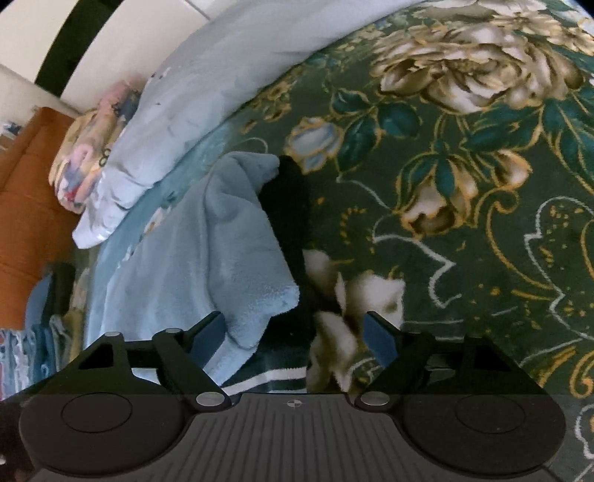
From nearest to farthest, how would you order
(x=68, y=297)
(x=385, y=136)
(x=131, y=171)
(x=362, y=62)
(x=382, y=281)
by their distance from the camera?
1. (x=382, y=281)
2. (x=385, y=136)
3. (x=362, y=62)
4. (x=131, y=171)
5. (x=68, y=297)

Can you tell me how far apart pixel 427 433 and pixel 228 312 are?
0.136 metres

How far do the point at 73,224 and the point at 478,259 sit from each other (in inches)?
58.34

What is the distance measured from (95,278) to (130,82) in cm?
132.9

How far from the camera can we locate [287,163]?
27.2 cm

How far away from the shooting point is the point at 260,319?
0.155 m

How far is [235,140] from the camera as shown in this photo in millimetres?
362

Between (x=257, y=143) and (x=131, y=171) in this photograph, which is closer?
(x=257, y=143)

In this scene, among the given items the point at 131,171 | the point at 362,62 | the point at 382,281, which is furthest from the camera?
the point at 131,171

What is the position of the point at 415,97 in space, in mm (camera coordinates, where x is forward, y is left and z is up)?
(202, -108, 139)

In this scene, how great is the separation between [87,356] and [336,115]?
0.278 meters

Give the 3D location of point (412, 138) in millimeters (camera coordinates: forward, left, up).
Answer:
(192, -94, 91)

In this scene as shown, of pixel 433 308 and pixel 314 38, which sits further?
pixel 314 38

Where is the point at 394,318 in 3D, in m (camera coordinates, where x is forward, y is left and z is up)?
(0.159, -0.062, -0.039)

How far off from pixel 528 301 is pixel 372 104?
21.4 cm

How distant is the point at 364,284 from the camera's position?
17.9 centimetres

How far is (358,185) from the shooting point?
0.209 meters

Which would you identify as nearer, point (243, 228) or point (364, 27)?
point (243, 228)

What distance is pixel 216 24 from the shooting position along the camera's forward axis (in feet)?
2.384

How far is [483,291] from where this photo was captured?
130 mm

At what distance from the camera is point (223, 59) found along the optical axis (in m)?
0.390

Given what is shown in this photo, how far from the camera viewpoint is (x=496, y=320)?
0.119 m
